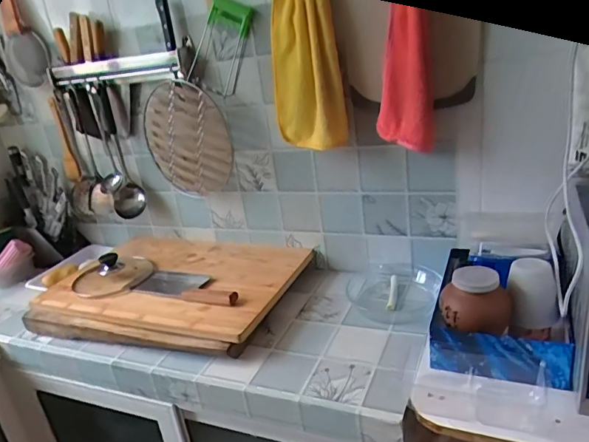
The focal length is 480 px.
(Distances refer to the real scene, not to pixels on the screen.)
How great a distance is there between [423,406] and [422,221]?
1.445 feet

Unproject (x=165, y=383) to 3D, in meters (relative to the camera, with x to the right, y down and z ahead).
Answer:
(-0.242, 0.304, 0.900)

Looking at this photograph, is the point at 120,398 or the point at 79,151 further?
the point at 79,151

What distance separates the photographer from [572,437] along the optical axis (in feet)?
2.147

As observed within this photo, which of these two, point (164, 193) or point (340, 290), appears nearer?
point (340, 290)

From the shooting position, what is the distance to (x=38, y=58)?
1255mm

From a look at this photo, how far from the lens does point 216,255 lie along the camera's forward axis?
1184mm

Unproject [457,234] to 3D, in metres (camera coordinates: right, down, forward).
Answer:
(0.350, 0.029, 1.036)

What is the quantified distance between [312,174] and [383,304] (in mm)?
322

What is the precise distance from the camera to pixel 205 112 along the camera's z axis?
1076mm

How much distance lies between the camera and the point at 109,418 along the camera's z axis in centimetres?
103.4

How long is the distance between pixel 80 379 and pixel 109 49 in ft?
2.515

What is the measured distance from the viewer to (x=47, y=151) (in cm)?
141.7

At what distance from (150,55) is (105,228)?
55.6cm

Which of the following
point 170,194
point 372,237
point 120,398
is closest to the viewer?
point 120,398

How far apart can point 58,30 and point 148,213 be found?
0.500 metres

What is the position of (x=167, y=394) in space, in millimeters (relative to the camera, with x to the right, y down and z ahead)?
(-242, 331, 917)

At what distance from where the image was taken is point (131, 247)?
1328 millimetres

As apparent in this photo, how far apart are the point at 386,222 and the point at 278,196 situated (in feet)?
0.868

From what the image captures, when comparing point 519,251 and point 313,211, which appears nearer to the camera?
point 519,251

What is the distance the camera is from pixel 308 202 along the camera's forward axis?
3.716 feet

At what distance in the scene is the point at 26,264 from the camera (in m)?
1.367

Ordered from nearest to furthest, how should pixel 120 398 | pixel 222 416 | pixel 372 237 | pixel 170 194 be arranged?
1. pixel 222 416
2. pixel 120 398
3. pixel 372 237
4. pixel 170 194
